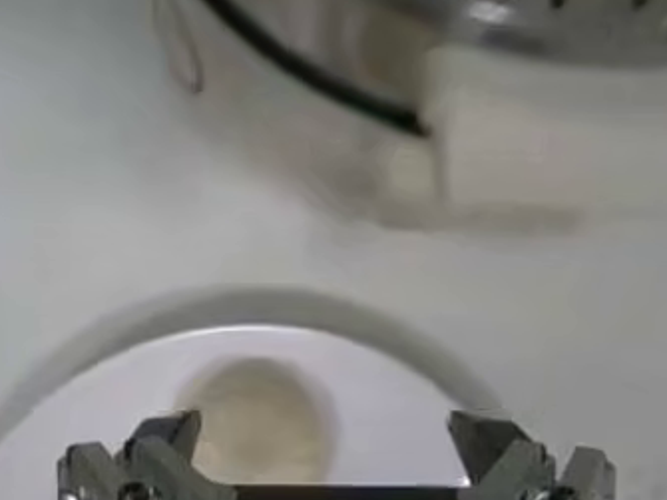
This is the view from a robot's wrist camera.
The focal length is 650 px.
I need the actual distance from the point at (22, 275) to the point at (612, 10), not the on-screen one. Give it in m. Around 0.310 metres, point to point.
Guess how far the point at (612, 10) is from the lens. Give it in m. About 0.261 metres.
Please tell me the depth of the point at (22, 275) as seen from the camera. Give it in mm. Roughly 346 millimetres from the viewpoint.
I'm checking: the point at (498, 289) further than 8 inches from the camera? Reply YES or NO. YES
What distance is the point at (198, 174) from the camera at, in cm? 37.5 centimetres, roughly.
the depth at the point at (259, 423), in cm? Roughly 31.6 centimetres from the viewpoint.
